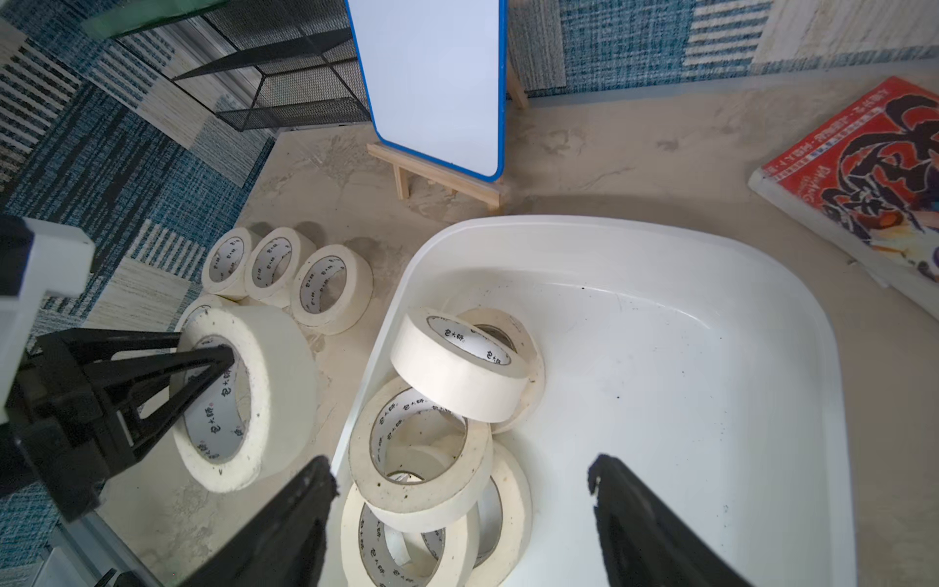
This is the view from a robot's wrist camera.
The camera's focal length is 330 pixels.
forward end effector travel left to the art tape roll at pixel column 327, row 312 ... 32.1 cm
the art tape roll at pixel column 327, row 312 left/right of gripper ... left
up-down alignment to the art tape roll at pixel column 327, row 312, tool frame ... down: 13.5 cm
